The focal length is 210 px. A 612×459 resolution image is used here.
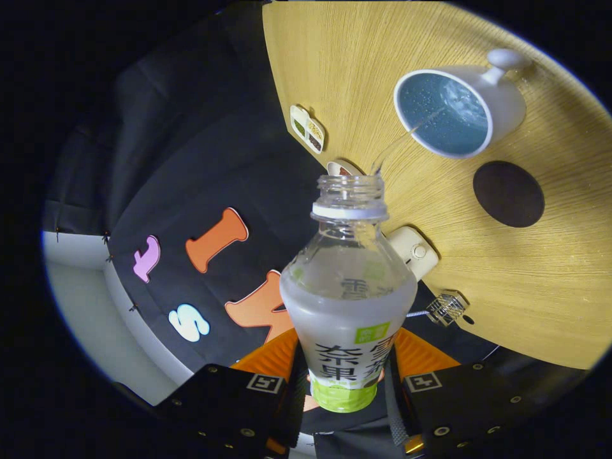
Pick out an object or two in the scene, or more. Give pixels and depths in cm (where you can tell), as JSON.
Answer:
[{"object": "dark round coaster", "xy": [508, 194], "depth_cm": 15.7}, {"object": "cup", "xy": [452, 111], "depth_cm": 12.5}, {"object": "round wooden table", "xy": [569, 274]}, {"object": "bottle", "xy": [347, 299], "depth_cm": 7.4}]

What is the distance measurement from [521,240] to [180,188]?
115.1cm

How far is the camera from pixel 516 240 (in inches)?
6.95

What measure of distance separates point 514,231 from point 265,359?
1.062ft

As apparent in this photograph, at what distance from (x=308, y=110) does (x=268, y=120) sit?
18.61 inches

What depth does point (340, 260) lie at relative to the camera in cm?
8.3

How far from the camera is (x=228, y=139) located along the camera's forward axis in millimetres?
846

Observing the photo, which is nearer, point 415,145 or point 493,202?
point 493,202

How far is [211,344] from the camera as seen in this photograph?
0.729 metres

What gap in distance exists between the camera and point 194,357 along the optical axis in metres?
0.736

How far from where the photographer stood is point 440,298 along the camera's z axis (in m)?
0.455

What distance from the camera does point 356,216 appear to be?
80mm

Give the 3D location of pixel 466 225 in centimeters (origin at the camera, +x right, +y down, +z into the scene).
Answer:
(25.9, -1.0, 26.8)

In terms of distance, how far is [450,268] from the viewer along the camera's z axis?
0.398 m

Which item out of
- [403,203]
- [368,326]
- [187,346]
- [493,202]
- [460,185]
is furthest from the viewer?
[187,346]

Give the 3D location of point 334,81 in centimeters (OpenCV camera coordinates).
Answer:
(3.3, -31.4, 28.9)

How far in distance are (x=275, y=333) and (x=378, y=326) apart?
0.758 meters

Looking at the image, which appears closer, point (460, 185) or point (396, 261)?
point (396, 261)
